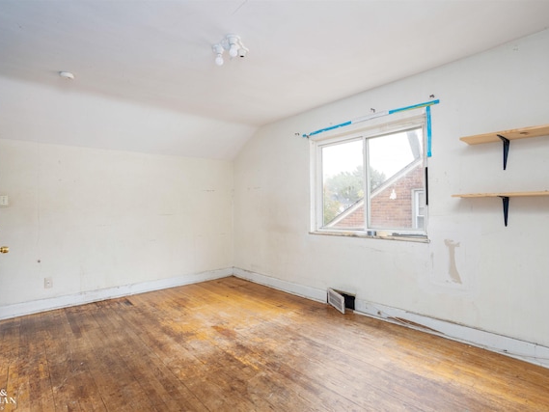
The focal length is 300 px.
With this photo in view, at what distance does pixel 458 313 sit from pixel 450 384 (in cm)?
85

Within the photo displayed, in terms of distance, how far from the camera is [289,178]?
14.2 ft

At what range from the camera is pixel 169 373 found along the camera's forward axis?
87.0 inches

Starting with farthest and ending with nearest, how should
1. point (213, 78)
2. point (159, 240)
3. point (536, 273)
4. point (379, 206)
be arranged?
point (159, 240) → point (379, 206) → point (213, 78) → point (536, 273)

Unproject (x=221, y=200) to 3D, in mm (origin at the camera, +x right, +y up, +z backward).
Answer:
(-954, 103, -5281)

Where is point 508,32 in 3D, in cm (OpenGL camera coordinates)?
(178, 132, -232)

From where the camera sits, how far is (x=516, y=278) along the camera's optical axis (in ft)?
8.09

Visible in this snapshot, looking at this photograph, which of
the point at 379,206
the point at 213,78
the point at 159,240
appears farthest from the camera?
the point at 159,240

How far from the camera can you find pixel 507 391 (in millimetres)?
2019

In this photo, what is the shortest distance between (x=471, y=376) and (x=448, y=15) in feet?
8.36

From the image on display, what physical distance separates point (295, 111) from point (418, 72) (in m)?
1.58

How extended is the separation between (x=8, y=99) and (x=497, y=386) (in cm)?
491

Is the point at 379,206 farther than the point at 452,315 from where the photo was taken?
Yes

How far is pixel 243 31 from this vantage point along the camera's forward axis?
2160 millimetres

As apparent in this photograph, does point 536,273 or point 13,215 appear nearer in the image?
point 536,273

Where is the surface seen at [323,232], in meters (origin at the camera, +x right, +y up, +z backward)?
(0.65, -0.35, -3.96)

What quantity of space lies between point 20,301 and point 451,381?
14.4ft

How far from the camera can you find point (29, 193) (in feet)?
11.3

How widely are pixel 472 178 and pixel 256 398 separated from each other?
2506 mm

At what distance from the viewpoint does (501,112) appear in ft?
8.31

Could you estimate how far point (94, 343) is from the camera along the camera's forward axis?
2.72m

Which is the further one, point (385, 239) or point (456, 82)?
point (385, 239)

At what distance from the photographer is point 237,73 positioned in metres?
2.87
